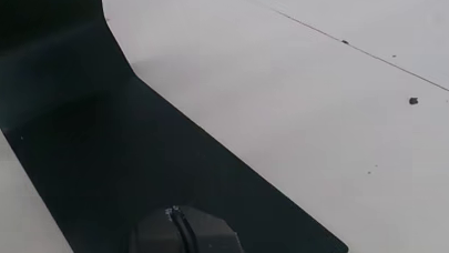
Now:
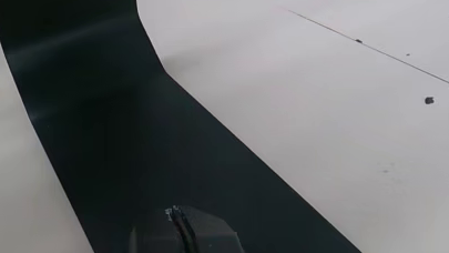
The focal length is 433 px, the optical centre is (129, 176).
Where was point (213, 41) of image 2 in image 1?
[199, 43]
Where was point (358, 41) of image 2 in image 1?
[344, 42]
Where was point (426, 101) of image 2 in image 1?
[410, 102]
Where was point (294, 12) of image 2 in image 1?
[280, 13]
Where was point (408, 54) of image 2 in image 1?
[393, 55]
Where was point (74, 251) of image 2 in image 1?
out of view
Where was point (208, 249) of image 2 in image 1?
on the gripper
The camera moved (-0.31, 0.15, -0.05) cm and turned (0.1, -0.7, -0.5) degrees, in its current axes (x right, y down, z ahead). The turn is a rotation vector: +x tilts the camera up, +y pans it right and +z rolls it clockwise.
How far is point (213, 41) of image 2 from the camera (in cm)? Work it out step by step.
Same point in image 1: (199, 43)
Lens distortion: small
Corrected for the turn = (199, 43) rotated by (-0.1, 0.7, 0.5) degrees = (206, 44)
Shift in x = 206 - 213 = -7 px, too small to triangulate
Estimated depth ~ 18.2 cm
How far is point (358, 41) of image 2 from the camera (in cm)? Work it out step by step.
Same point in image 1: (344, 42)
Lens distortion: small
Corrected for the turn = (344, 42) rotated by (-0.1, 0.7, 0.5) degrees = (352, 44)
Shift in x = 352 - 358 = -6 px, too small to triangulate
Estimated depth ~ 17.5 cm
